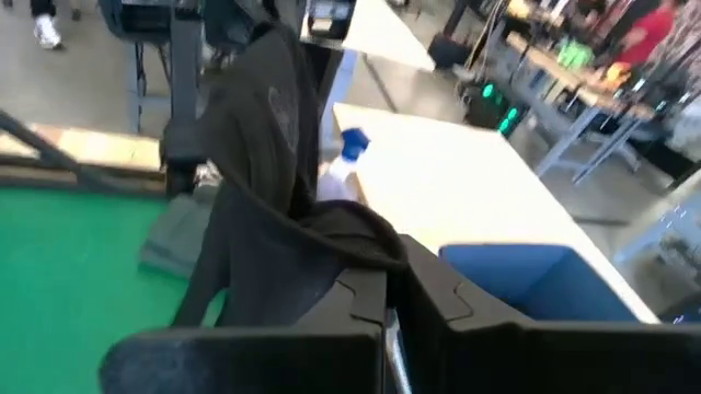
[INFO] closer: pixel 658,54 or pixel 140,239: pixel 140,239
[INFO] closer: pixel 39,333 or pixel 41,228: pixel 39,333
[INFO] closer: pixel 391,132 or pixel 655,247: pixel 391,132
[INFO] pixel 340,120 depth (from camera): 1166 mm
